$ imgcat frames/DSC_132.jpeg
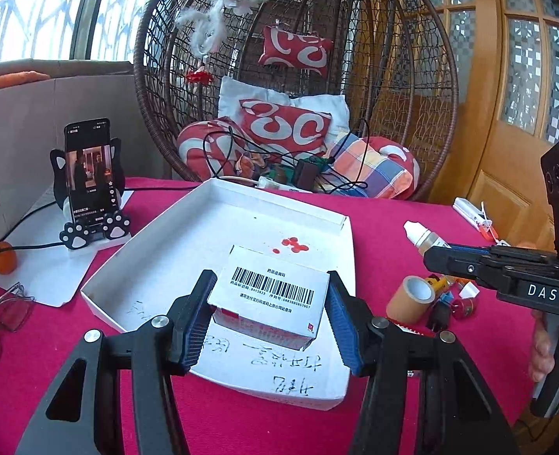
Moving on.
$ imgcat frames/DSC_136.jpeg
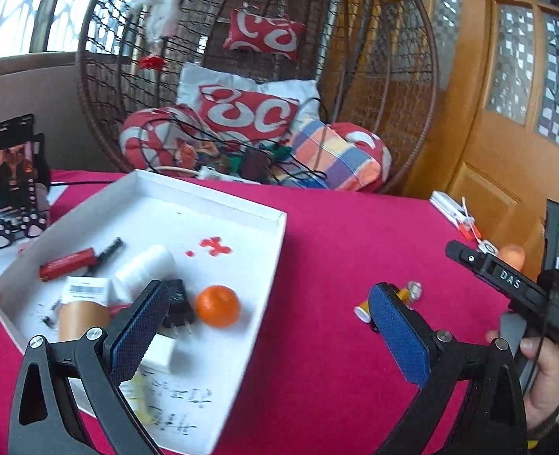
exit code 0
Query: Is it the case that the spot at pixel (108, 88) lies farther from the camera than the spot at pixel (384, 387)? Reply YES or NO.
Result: YES.
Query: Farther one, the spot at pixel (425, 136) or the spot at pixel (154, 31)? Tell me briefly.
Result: The spot at pixel (425, 136) is further.
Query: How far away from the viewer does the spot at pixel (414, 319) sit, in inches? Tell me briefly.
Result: 3.1 inches or so.
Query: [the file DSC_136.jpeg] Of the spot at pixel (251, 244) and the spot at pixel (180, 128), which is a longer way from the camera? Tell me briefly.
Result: My answer is the spot at pixel (180, 128).
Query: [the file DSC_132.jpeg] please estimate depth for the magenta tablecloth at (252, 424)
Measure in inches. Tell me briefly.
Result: It's about 5.7 inches away.
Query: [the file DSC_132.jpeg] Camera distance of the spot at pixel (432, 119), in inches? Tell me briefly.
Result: Roughly 26.0 inches from the viewpoint.
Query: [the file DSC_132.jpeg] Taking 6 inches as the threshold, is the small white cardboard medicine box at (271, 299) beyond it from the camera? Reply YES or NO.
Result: NO.
